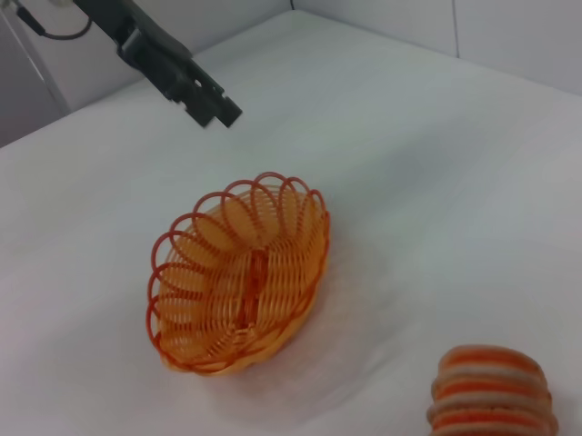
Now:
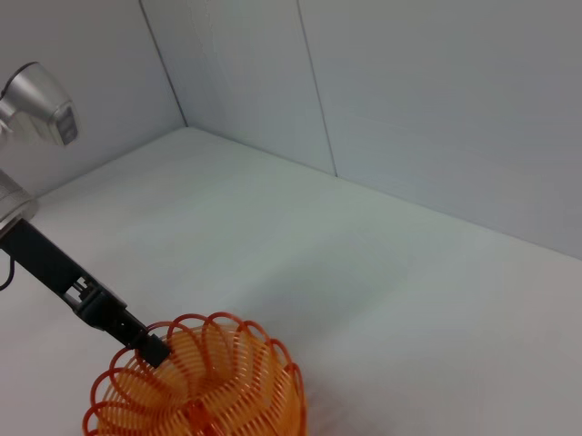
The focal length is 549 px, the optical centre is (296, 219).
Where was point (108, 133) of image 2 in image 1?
[217, 12]
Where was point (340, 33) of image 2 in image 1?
out of view
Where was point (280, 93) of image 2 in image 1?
out of view
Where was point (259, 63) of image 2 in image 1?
out of view
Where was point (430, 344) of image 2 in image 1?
[560, 219]
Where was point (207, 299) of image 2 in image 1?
[320, 169]
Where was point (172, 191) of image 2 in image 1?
[280, 70]
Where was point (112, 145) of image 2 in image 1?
[219, 26]
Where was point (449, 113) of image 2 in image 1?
out of view
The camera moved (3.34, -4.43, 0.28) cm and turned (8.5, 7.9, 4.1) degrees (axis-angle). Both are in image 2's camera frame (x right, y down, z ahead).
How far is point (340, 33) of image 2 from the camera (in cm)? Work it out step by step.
Match in image 1: out of view, so can't triangulate
Depth by eye ≈ 52.9 cm
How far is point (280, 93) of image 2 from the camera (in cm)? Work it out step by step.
Match in image 1: out of view, so can't triangulate
Depth by eye ≈ 66.6 cm
